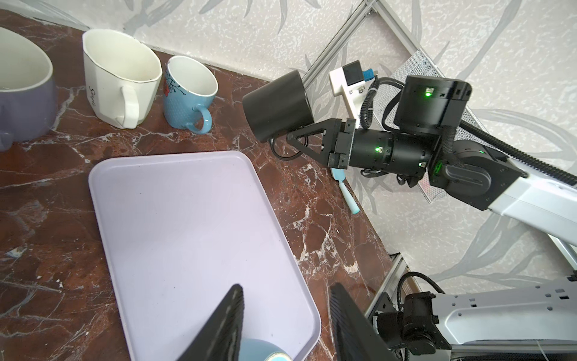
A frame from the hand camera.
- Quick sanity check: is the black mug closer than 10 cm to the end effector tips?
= no
